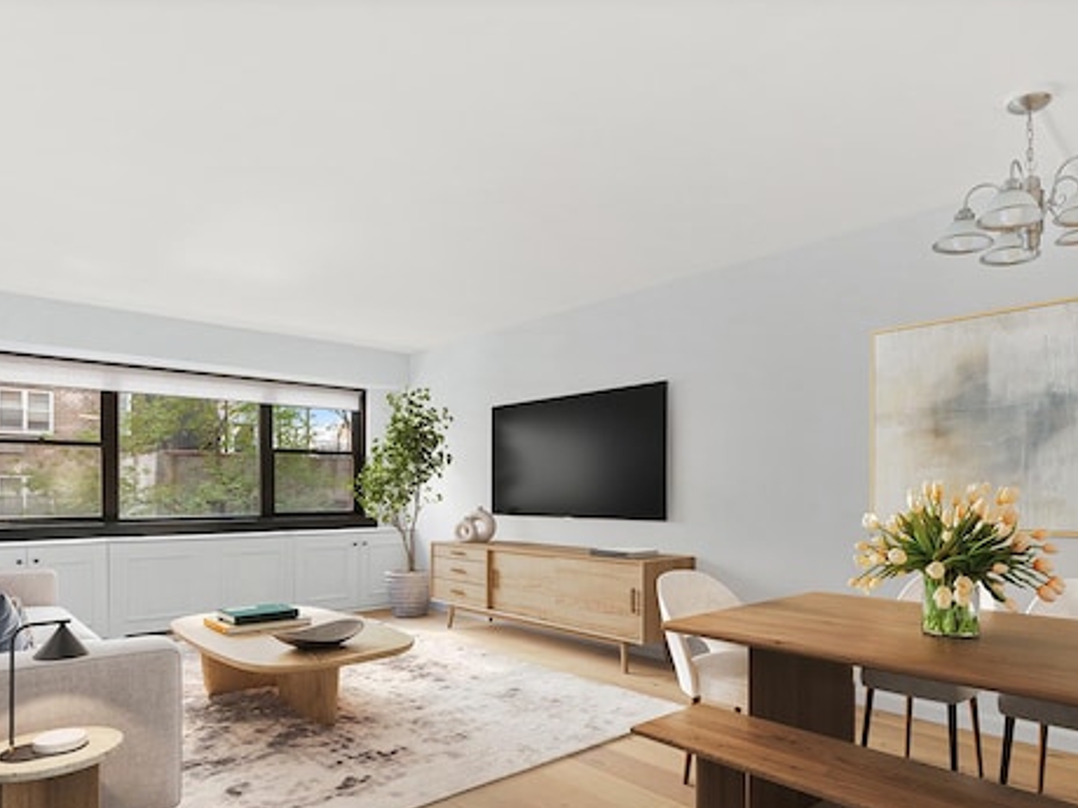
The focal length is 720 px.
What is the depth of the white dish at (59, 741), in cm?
198.9
